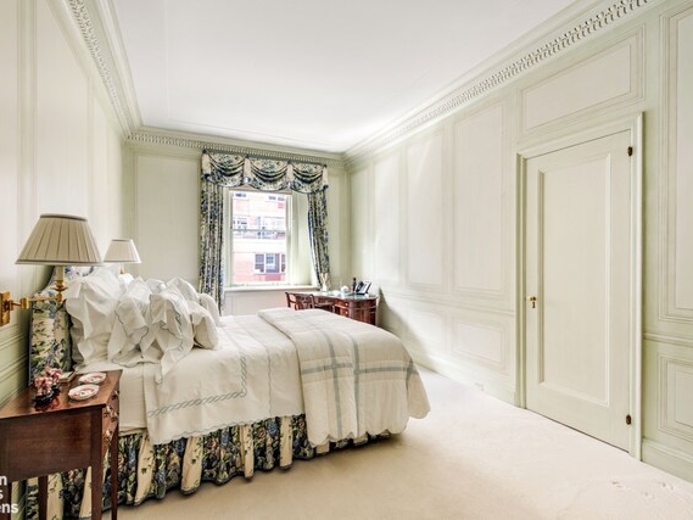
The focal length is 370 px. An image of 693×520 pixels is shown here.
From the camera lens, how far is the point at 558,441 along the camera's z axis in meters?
2.56

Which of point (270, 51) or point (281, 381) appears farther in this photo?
point (270, 51)

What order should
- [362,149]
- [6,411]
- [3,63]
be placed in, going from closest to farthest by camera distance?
[6,411] < [3,63] < [362,149]

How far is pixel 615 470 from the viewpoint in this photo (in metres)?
2.20

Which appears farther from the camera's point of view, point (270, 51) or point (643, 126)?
point (270, 51)

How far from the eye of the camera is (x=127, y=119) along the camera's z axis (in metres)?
4.37

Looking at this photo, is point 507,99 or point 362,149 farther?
point 362,149

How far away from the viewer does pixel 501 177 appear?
335 cm

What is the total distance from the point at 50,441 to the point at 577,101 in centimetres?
361

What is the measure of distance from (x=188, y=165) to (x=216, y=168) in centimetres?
38

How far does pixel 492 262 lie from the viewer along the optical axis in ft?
11.2

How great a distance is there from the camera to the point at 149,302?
7.36 feet

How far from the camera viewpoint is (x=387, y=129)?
192 inches

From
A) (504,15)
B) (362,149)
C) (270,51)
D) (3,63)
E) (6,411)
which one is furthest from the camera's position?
(362,149)

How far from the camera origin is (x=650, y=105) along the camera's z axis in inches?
89.4

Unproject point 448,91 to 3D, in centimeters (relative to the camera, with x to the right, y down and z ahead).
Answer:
(106, -174, 377)

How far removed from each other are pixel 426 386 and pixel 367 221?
2758mm

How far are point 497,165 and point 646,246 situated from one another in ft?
4.71

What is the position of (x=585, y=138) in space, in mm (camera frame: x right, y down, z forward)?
(1746, -890, 2640)

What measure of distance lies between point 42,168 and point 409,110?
3540mm

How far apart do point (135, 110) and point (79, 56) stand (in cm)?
169

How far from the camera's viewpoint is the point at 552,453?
2.40 metres

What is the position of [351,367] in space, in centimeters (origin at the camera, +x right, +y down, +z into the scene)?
(3, 70, 239)
